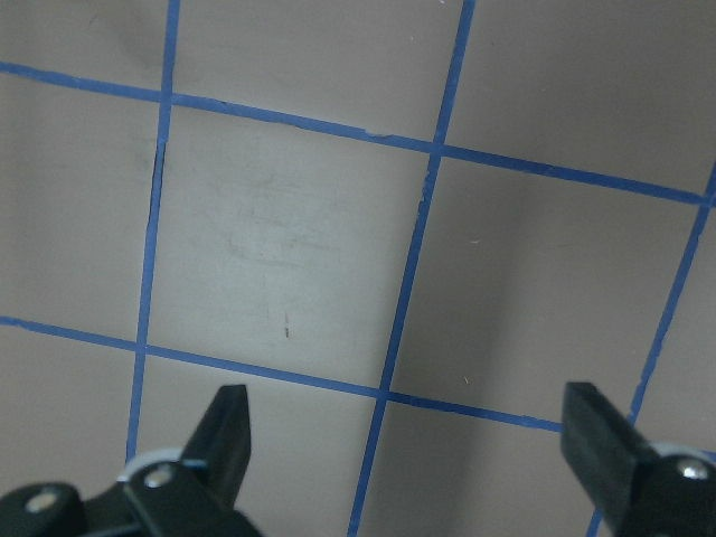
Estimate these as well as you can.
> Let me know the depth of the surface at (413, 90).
43.9 cm
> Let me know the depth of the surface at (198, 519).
8.0 cm
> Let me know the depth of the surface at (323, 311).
48.9 cm
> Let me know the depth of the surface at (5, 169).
46.9 cm
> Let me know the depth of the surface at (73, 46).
44.2 cm
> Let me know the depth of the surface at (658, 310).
47.5 cm
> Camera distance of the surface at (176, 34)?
43.6 cm
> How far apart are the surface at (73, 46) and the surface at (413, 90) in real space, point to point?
29.1 cm
